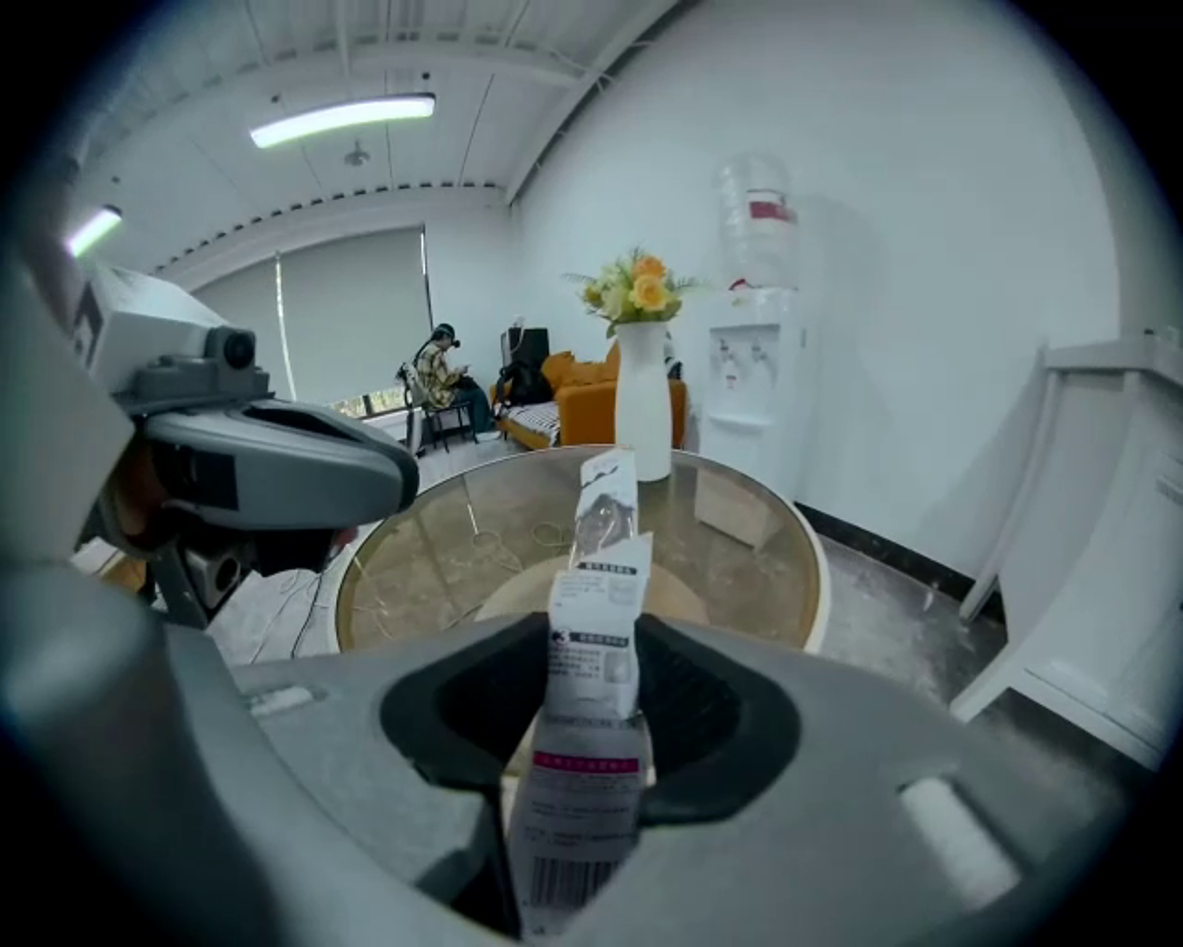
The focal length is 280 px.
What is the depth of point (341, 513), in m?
0.075
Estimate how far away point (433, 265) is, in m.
2.415
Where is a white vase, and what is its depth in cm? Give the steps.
Position in the image: (642, 385)
Endpoints: (644, 322), (644, 479)
Apparent size = 479 - 322 = 157 px
Actual size ≈ 23.7 cm
Distance = focal length * actual size / apparent size = 280 * 23.7 / 157 = 42.3 cm
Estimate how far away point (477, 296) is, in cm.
275.8
